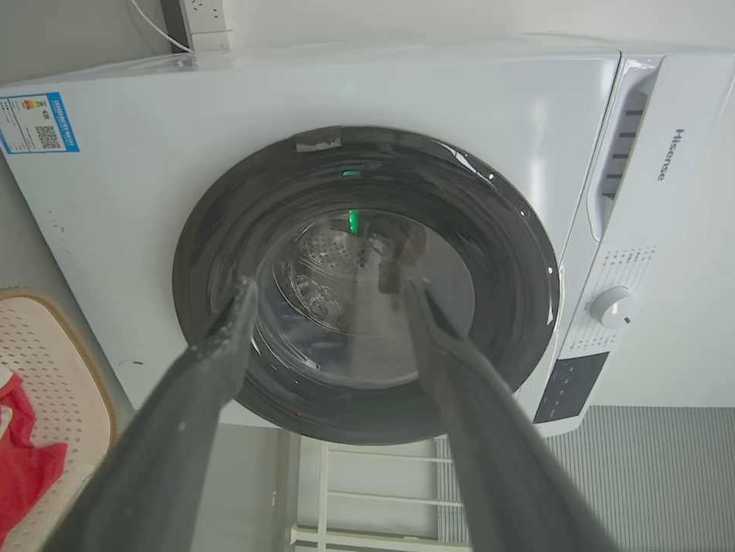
**Question:** What's the camera's distance to the basket at [45, 359]? Give it in cm.
**Answer:** 44

**Question:** What's the range from the camera to the surface at [435, 275]? Give it in cm.
**Answer:** 51

**Question:** What distance is the surface at [336, 297] from the camera at? Give it in cm.
**Answer:** 57

